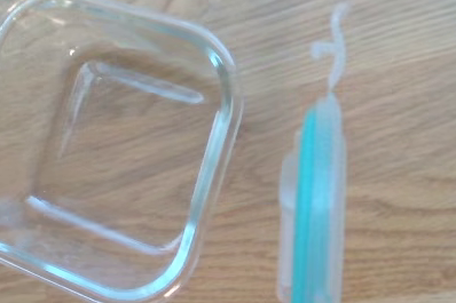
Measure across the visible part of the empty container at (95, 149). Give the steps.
Physical size ≈ 15.2 cm
Opposite edges: (50, 282), (138, 8)
Size in the image = √((138 − 50)² + (282 − 8)²) = 288 px
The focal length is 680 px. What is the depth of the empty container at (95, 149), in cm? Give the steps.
Depth = focal length × physical size ÷ size in the image = 680 × 15.2 ÷ 288 = 35.9 cm
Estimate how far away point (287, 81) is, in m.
0.34
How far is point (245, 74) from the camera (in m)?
0.34
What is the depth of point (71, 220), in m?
0.36
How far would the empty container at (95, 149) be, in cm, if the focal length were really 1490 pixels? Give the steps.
Depth = focal length × physical size ÷ size in the image = 1490 × 15.2 ÷ 288 = 78.6 cm
